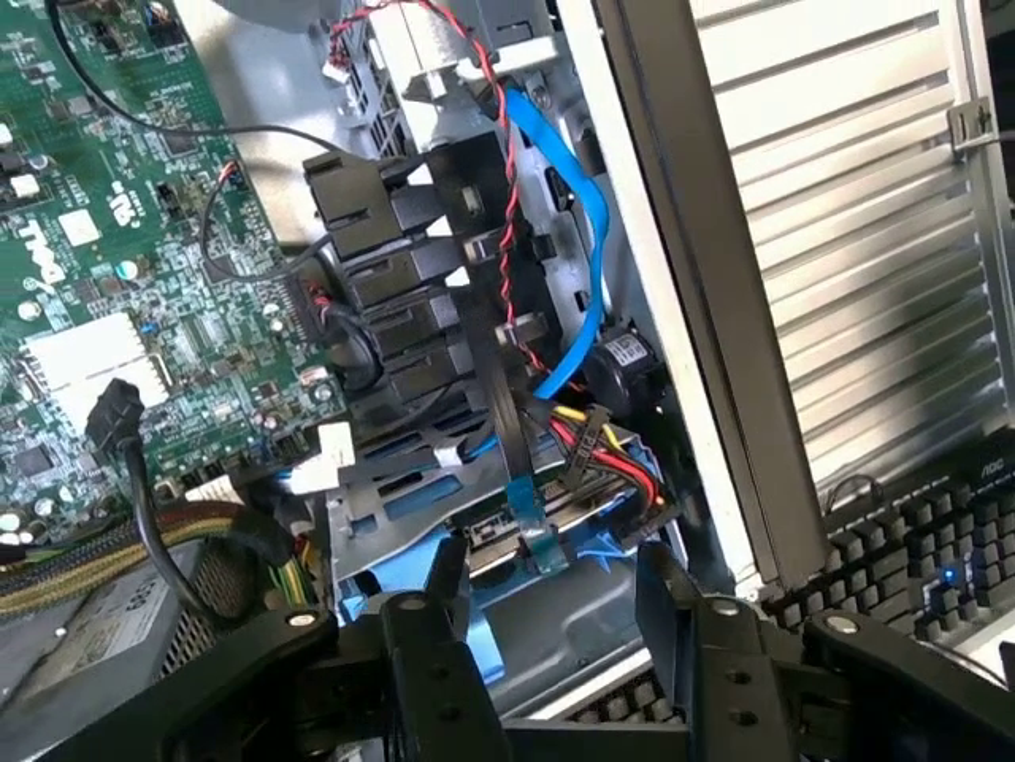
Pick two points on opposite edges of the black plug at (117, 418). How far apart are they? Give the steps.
Actual span ≈ 2.6 cm
Edge pixels: (99, 449), (136, 388)
Span in the image = sqrt((136 - 99)^2 + (449 - 388)^2) = 71 px
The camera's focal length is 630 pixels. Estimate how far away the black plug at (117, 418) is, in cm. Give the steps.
Depth = focal length * actual span / span in the image = 630 * 2.6 / 71 = 23.1 cm
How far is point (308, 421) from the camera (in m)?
0.314
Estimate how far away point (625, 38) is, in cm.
18.4
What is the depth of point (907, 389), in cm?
47.2
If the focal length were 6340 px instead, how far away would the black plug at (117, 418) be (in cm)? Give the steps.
Depth = focal length * actual span / span in the image = 6340 * 2.6 / 71 = 232.2 cm
